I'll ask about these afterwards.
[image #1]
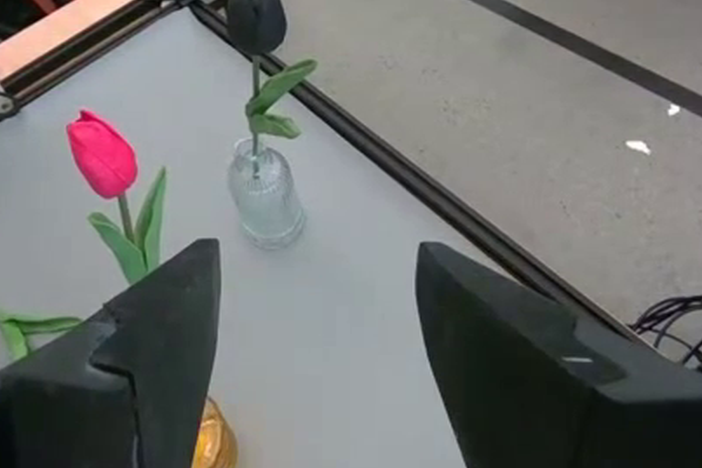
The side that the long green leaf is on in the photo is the left.
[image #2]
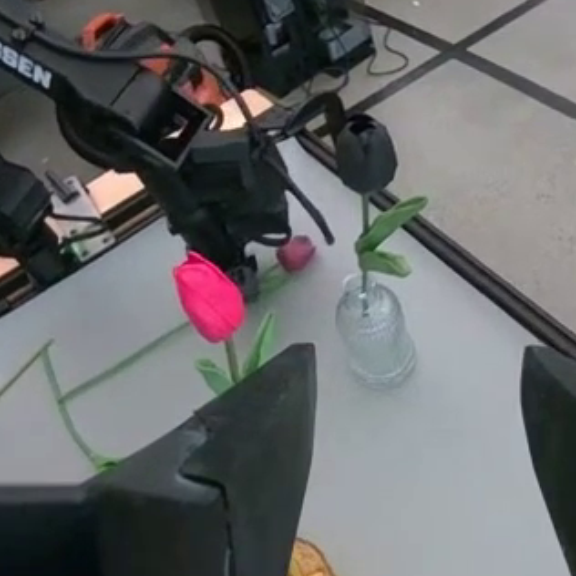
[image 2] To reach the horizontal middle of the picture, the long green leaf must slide left.
